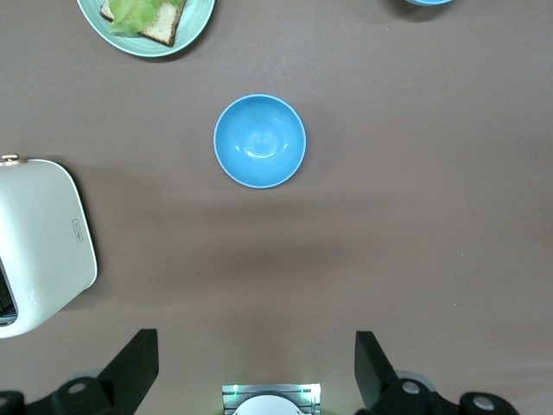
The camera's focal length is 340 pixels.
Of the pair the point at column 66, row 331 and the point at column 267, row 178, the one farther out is the point at column 66, row 331.
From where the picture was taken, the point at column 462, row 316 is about 24.6 inches away.
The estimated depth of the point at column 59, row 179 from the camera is 20.5 inches.
